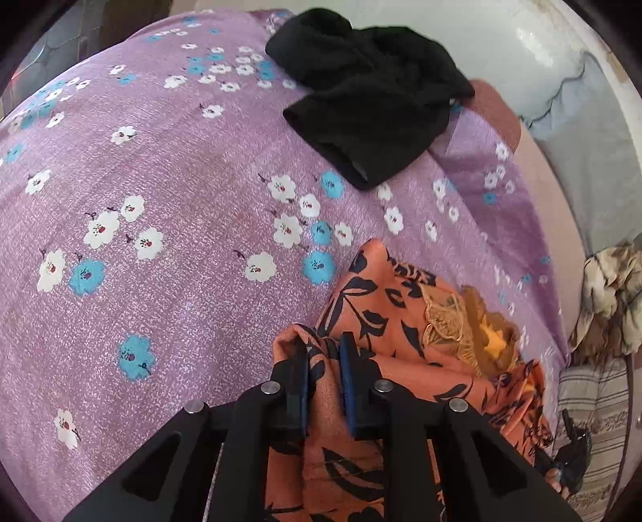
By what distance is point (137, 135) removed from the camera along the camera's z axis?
0.126m

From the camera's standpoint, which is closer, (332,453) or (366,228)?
(332,453)

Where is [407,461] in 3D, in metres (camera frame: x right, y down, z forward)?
(0.021, 0.045, 0.044)

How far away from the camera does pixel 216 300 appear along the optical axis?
0.403 feet

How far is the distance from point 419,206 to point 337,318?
0.629 feet

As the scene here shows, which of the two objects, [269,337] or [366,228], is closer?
[269,337]

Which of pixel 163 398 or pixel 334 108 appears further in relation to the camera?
pixel 334 108

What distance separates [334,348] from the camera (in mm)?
110

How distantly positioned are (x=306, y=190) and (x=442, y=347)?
16.9 cm

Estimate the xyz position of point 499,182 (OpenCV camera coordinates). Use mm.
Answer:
(272, -141, 282)

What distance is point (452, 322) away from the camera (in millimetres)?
189

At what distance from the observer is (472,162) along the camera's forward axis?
0.935 feet

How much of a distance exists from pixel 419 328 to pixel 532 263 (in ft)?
1.223

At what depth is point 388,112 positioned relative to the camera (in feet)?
0.697

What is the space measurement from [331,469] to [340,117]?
0.877 feet

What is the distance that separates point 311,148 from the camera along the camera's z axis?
0.659 ft

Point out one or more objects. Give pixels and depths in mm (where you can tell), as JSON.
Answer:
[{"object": "purple flowered bedsheet", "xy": [161, 201], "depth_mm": 124}, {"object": "beige crumpled cloth", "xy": [614, 293]}, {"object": "gold lace collar", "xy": [454, 325]}, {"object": "black garment", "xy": [369, 92], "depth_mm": 189}, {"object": "striped cushion", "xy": [594, 410]}]

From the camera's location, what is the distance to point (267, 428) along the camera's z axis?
6.2 cm
